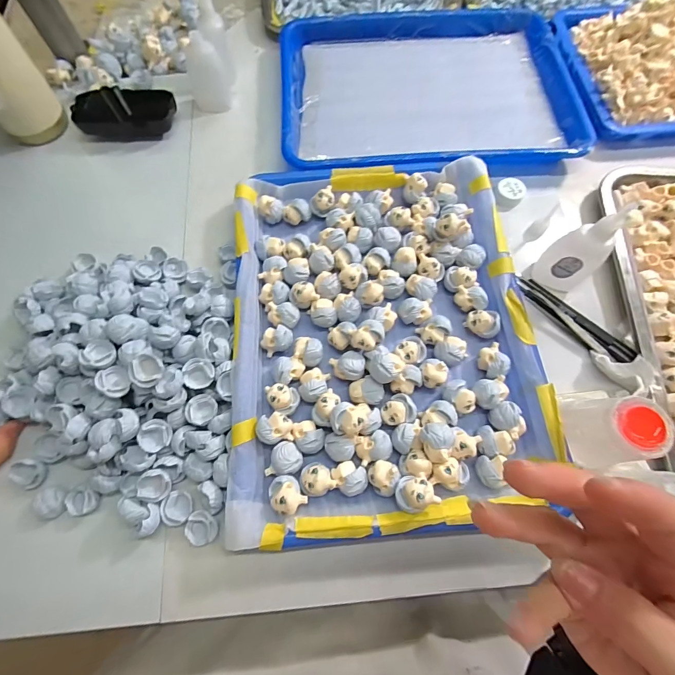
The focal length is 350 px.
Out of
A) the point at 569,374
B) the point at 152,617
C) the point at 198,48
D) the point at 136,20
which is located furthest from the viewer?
the point at 136,20

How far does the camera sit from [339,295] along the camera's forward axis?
1.047ft

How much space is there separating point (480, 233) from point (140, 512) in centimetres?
37.2

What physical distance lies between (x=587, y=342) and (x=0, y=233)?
65.7 centimetres

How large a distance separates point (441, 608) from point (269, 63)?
0.63 meters

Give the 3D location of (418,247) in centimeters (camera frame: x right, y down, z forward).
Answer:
(7.6, -8.5, 33.5)

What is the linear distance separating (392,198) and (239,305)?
19.1 centimetres

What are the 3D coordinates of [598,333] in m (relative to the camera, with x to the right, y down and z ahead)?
(0.234, -0.004, 0.323)

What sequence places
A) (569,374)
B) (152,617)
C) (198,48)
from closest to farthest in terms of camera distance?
(152,617) < (569,374) < (198,48)

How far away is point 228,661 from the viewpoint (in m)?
0.28

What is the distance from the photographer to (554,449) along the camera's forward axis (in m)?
0.27

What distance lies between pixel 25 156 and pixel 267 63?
0.32 m

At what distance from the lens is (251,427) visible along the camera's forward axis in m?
0.27

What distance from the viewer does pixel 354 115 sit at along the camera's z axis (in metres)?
0.41

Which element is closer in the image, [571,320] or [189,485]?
[189,485]

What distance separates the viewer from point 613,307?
0.34m

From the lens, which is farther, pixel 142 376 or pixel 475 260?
pixel 475 260

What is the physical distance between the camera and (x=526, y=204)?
381 mm

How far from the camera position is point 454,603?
29.7 cm

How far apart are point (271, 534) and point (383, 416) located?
118 mm

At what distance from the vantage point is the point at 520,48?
1.488 feet

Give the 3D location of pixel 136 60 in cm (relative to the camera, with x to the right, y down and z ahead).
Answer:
(-25.4, -35.0, 43.7)

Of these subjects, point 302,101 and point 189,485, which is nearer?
point 189,485
